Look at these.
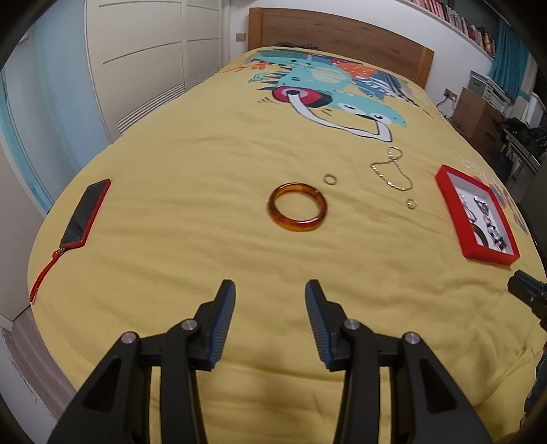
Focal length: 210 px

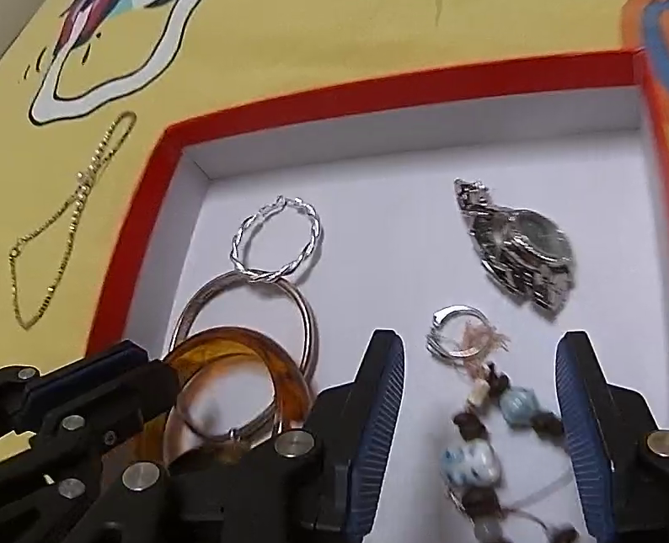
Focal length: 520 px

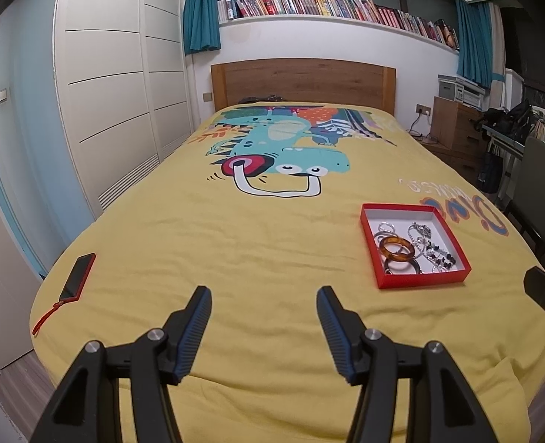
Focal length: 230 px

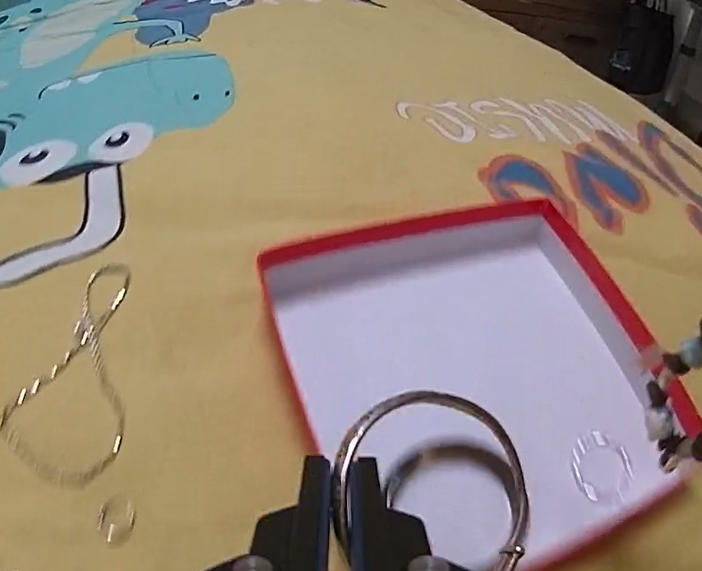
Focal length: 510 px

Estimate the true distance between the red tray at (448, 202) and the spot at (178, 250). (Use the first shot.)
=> around 46.0 cm
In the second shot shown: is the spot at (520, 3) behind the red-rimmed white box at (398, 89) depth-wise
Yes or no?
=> yes
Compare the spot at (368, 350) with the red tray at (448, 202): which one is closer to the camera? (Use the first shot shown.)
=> the spot at (368, 350)
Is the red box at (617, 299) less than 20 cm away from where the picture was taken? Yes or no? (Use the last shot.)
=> no
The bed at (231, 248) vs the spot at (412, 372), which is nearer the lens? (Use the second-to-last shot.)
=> the spot at (412, 372)
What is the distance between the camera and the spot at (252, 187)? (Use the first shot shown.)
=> around 29.0 cm
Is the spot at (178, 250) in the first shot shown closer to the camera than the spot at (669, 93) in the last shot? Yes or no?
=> yes
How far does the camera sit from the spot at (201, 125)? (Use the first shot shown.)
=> around 41.7 cm
